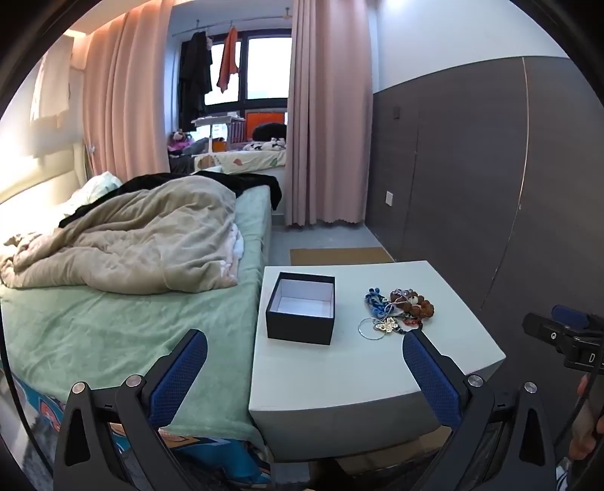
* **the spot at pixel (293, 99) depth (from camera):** 1.377 m
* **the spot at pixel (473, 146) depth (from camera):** 0.661 m
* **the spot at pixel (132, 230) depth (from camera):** 0.611 m
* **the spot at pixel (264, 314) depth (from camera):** 0.420 m
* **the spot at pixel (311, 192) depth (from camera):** 1.764 m
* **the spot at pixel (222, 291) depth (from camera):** 0.477 m
